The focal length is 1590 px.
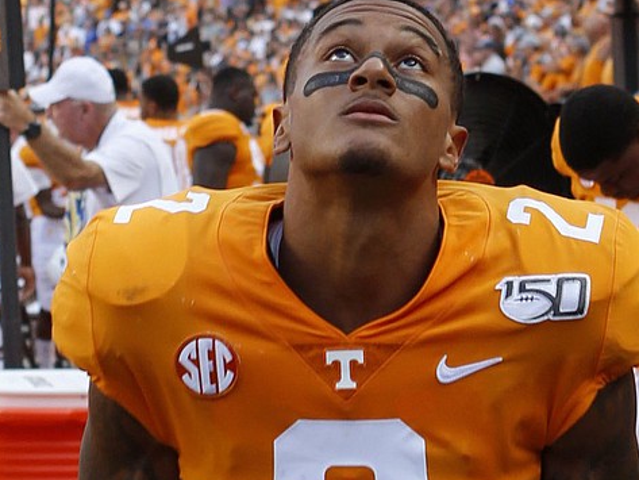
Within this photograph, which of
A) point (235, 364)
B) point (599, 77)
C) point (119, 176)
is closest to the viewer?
point (235, 364)

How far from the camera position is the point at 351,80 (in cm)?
201

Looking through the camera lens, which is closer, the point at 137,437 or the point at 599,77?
the point at 137,437

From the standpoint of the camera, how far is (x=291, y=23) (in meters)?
24.7

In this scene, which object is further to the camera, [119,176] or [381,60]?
[119,176]

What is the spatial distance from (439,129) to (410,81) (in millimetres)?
75

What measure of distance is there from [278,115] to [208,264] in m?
0.33

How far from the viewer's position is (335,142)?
1966 millimetres

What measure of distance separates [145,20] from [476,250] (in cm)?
2537

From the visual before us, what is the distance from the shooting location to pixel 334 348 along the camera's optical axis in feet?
6.38

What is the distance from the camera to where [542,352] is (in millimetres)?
1955

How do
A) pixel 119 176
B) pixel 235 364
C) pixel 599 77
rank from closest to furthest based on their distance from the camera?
pixel 235 364 < pixel 119 176 < pixel 599 77

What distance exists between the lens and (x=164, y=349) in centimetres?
197

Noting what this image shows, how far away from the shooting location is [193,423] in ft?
6.56

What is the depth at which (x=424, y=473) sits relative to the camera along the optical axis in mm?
1937

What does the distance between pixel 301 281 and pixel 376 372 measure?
0.59 feet

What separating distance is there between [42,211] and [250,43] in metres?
14.8

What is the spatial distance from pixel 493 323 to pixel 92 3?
2749 centimetres

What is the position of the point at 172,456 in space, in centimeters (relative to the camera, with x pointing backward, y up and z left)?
(-207, -28, 19)

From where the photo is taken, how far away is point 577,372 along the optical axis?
1968 millimetres

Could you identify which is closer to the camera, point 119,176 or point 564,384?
point 564,384

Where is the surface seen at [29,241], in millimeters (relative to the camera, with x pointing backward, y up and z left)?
(-8438, -7, 1533)

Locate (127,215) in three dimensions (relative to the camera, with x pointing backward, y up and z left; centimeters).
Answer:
(-209, 3, 25)
